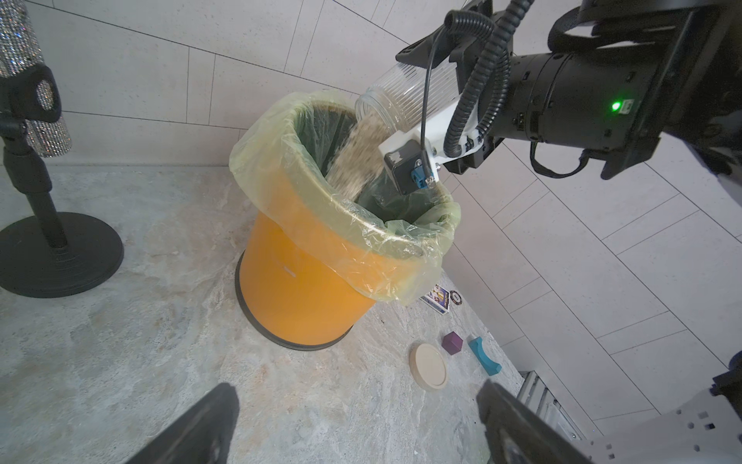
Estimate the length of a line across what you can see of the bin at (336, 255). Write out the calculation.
True span ~ 25.0 cm
Edge pixels: (232, 151), (397, 299)
Apparent span = sqrt((397 - 232)**2 + (299 - 151)**2) = 222 px
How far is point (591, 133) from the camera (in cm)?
18.9
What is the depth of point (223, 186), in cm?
50.9
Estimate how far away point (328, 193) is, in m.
0.229
